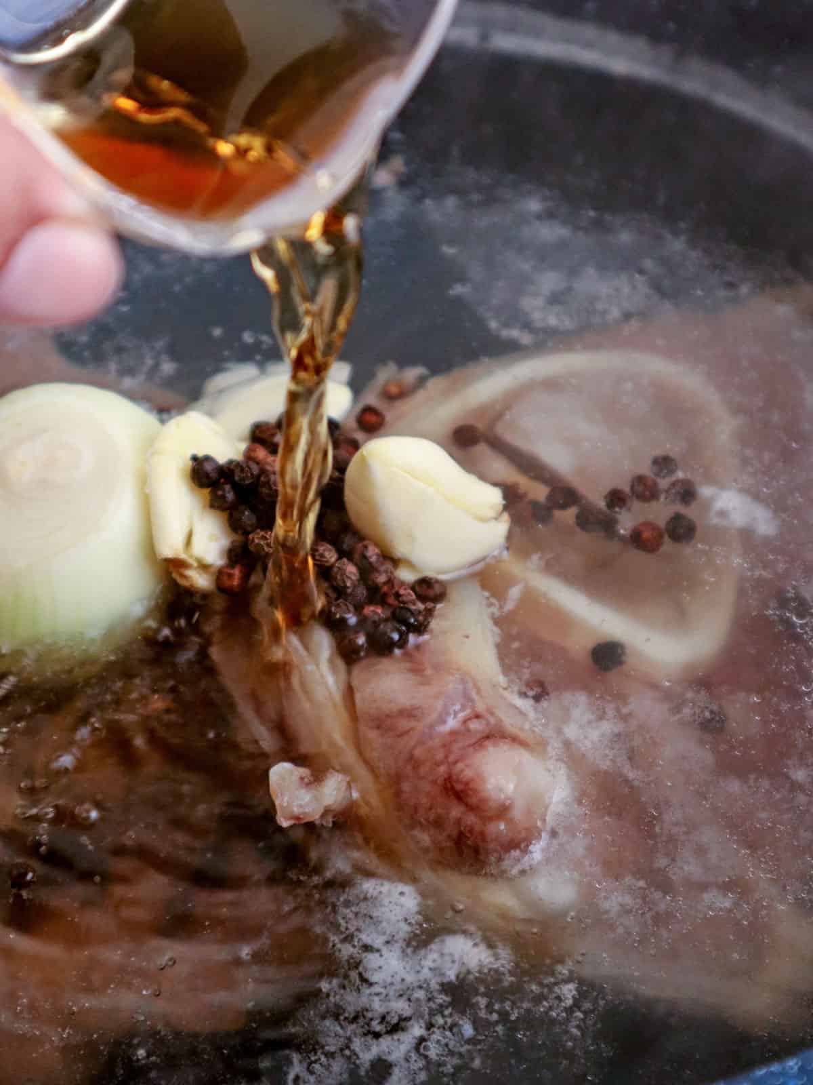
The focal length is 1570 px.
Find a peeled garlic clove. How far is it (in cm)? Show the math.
Location: (188, 502)
Edges: (185, 413), (192, 589)
Span in pixels = √((192 - 185)² + (589 - 413)²) = 176 px
Actual span ≈ 3.1 cm
Depth = focal length × actual span / span in pixels = 1570 × 3.1 / 176 = 27.7 cm
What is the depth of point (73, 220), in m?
0.219
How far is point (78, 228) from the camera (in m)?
0.219
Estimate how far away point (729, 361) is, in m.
0.329
